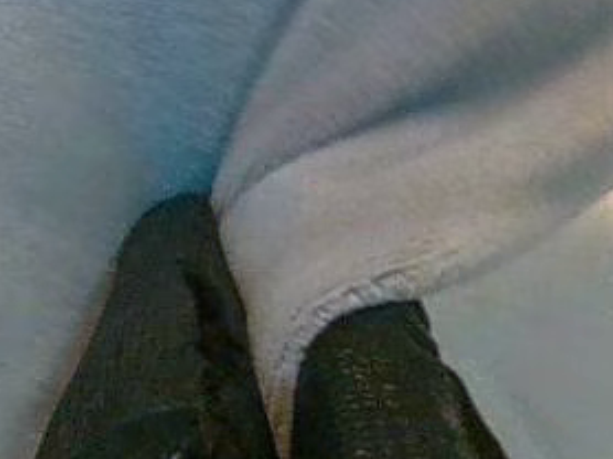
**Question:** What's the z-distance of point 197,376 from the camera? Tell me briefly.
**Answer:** 6.7 centimetres or so.

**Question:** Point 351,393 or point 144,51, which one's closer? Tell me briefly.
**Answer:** Pretty sure it's point 351,393.

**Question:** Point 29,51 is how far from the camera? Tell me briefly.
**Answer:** Somewhere near 8.8 centimetres.

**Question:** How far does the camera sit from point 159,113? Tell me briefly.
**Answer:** 9.1 centimetres or so.

